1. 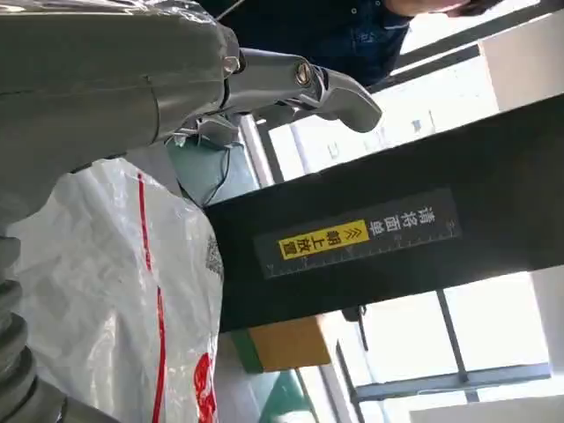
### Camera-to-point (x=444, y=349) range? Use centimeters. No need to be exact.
around 289 centimeters

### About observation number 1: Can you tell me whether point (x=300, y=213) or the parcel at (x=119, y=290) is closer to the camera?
the parcel at (x=119, y=290)

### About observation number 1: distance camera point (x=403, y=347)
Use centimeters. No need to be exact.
around 300 centimeters

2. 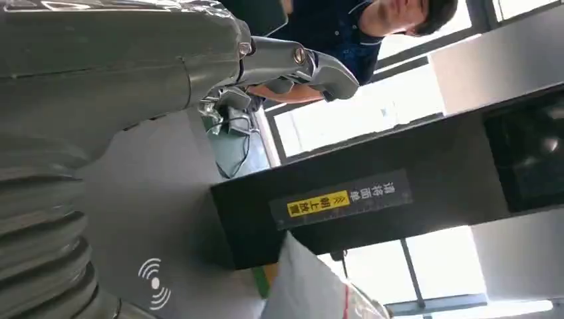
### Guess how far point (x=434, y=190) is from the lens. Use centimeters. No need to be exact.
around 40 centimeters

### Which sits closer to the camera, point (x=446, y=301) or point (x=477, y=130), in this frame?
point (x=477, y=130)

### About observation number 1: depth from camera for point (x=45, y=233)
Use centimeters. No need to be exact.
around 24 centimeters

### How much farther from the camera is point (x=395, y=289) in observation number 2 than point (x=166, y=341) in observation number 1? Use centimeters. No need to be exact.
269 centimeters

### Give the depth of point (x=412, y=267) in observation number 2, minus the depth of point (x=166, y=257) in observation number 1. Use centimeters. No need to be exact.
254 centimeters

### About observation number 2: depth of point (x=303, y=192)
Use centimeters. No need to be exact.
around 44 centimeters

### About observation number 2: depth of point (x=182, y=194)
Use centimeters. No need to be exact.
around 42 centimeters

